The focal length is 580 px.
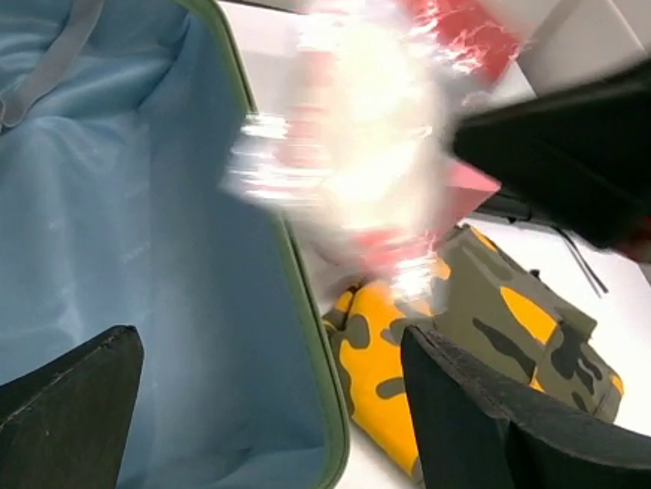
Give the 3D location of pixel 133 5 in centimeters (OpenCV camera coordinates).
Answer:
(-15.7, -19.5, 47.3)

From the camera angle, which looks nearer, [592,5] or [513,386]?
[513,386]

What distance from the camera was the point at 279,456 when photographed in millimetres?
356

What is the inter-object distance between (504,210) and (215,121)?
403 mm

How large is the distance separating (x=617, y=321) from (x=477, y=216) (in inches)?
8.88

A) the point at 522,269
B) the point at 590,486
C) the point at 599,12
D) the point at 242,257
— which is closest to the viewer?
the point at 590,486

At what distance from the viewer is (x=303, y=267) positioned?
0.386 m

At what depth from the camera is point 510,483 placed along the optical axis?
0.078m

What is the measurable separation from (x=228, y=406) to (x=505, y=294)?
32.0 centimetres

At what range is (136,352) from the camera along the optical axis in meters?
0.145

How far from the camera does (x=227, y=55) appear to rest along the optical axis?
0.465m

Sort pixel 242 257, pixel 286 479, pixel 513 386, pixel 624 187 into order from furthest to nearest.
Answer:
1. pixel 242 257
2. pixel 286 479
3. pixel 624 187
4. pixel 513 386

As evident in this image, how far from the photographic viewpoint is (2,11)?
436mm

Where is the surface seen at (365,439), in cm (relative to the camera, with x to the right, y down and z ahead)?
(3.3, 16.1, 47.7)

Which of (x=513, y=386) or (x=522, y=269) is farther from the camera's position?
(x=522, y=269)

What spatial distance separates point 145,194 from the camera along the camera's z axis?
0.488m

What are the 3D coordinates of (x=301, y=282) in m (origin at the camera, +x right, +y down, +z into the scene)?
(-0.016, 0.025, 0.378)

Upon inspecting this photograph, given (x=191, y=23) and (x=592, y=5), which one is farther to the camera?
(x=592, y=5)

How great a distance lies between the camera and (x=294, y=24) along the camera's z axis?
2.387 feet

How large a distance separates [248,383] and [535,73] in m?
0.820

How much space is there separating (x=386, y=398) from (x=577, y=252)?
0.426m

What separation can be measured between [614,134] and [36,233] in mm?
368

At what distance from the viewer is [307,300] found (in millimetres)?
374
